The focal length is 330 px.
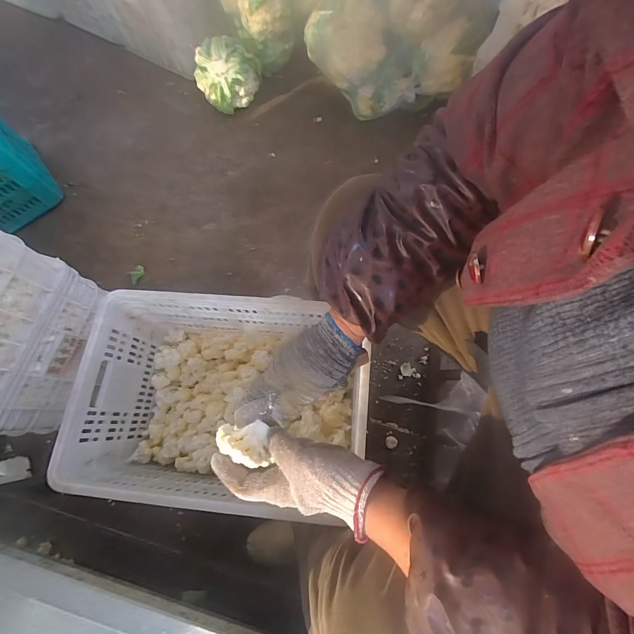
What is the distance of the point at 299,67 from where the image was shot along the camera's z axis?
4.167 feet

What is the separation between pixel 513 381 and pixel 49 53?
5.369 feet

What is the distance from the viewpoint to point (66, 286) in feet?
2.112

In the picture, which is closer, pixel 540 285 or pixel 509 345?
pixel 540 285

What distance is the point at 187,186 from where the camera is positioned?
1.008 metres

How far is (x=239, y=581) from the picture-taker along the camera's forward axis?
59.6 centimetres

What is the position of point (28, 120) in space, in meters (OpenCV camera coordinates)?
(-0.922, -0.629, 1.048)

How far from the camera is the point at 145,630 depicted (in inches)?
14.34

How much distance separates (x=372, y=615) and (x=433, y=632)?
67mm

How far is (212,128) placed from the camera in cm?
110.5

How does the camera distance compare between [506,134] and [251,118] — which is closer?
[506,134]

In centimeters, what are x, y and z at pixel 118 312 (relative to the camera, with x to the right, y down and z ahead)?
(-38.8, -1.0, 64.2)

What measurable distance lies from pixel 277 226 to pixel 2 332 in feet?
2.170

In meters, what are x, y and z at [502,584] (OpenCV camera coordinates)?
(0.134, 0.195, 0.238)

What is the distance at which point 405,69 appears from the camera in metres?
0.962

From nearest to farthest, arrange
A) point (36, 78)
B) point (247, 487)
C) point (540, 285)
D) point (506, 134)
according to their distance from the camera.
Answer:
point (540, 285) < point (506, 134) < point (247, 487) < point (36, 78)

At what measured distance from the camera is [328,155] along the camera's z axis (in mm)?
1077

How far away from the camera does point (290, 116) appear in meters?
1.140

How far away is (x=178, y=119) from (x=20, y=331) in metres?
0.883

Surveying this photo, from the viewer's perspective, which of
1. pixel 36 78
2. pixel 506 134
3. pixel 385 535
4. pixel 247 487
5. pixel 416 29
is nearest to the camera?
pixel 506 134

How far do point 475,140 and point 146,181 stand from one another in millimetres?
1030

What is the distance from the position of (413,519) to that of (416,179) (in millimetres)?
309

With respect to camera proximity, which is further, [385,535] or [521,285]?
[385,535]
